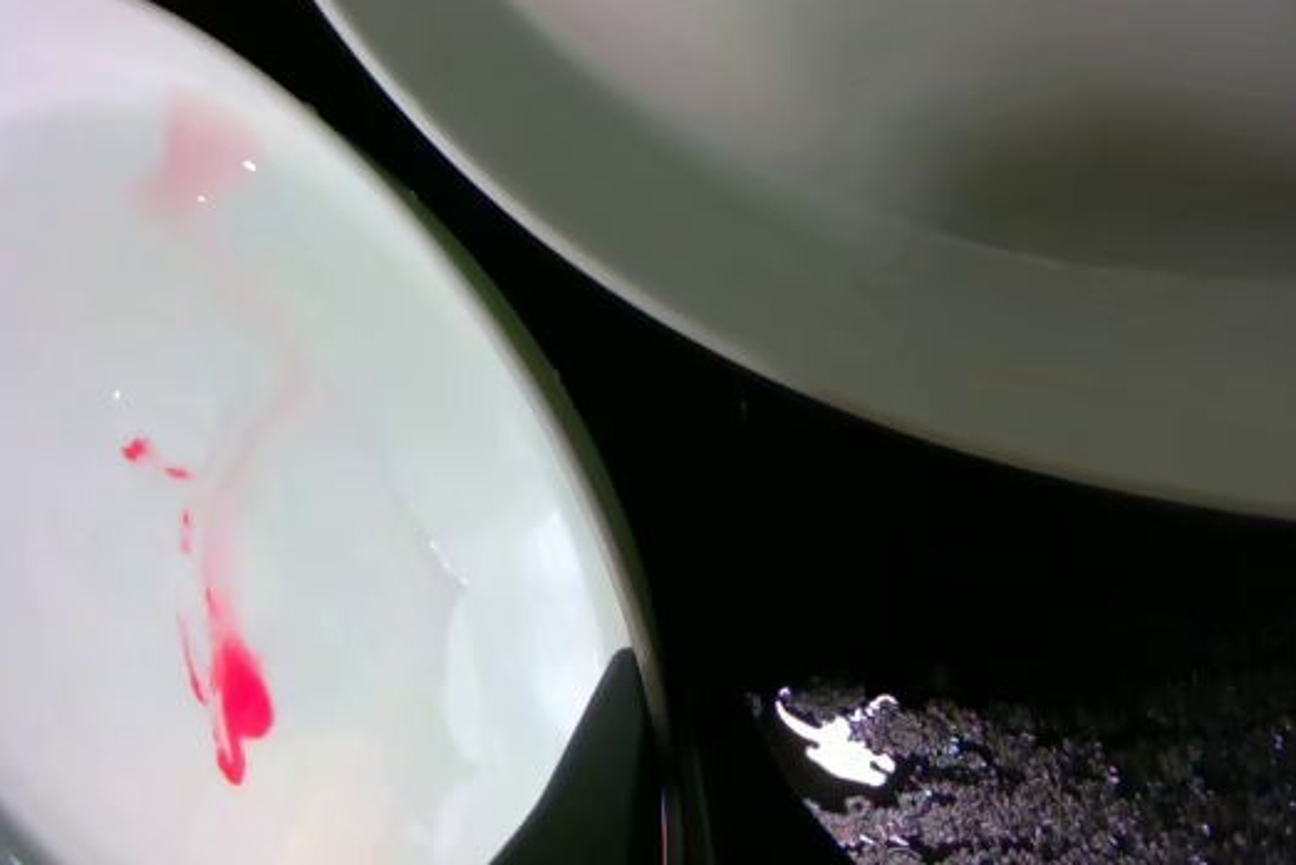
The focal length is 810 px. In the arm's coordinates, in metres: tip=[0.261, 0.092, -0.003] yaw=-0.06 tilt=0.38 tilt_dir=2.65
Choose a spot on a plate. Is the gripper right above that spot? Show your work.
Plate: at (246, 588)
Going straight down, the gripper lands at: (642, 710)
Error right in the image ≈ -0.060 m
Error up in the image ≈ 0.004 m
Image right, in the arm's axes = (cos(yaw), sin(yaw)) = (cos(-0.06), sin(-0.06)) = (0.998, -0.060)
Image up, in the arm's axes = (-sin(yaw), cos(yaw)) = (0.060, 0.998)
Move = error right × image right + error up × image up = -0.060 × (0.998, -0.060) + 0.004 × (0.060, 0.998) = (-0.060, 0.008) m
New position = tip + move = (0.261, 0.092) + (-0.060, 0.008) = (0.201, 0.100) m
Distance to move = √((-0.060)² + 0.008²) = 0.061 m
Lined up (within 0.02 m)? 0.061 ≥ 0.02, so no
